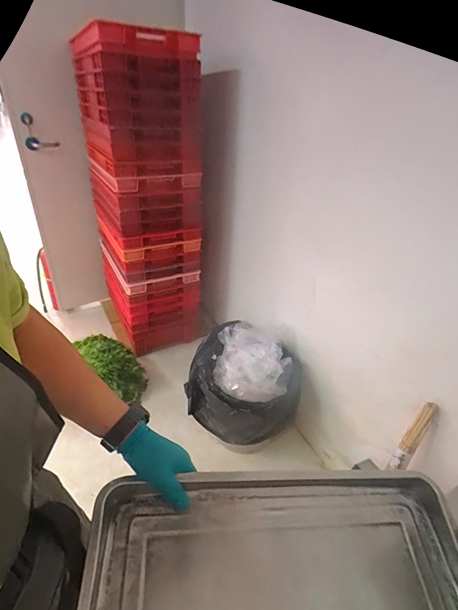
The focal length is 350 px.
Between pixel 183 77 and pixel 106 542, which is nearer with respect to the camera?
pixel 106 542

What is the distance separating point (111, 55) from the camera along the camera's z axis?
1.162 m

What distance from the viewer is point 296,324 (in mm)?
1522

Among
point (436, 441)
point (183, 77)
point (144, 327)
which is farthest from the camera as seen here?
point (144, 327)

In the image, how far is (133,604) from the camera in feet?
1.394

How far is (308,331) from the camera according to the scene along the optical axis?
1481 millimetres

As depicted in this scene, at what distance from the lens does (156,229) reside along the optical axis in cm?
156.0

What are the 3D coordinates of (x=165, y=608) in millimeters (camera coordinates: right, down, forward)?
(-79, 379, 430)

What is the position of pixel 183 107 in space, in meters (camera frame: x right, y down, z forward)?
(-0.176, -0.758, 1.325)

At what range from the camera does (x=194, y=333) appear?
2034mm

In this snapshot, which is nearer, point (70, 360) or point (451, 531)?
point (70, 360)

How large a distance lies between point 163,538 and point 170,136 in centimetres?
134.8

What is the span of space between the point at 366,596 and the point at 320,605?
6.9 cm

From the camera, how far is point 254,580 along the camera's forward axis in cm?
46.7

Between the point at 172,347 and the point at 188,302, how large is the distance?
0.910ft

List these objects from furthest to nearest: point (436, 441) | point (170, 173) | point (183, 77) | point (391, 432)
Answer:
point (170, 173), point (183, 77), point (391, 432), point (436, 441)

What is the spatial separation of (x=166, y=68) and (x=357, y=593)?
153.4 centimetres

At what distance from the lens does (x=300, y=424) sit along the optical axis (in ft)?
4.952

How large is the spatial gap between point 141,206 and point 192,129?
1.233 feet

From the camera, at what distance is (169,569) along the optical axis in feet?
1.493

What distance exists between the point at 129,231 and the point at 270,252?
612 millimetres

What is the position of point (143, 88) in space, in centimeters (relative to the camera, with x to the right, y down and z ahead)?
(-31.3, -79.0, 126.2)

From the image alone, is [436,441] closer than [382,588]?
No
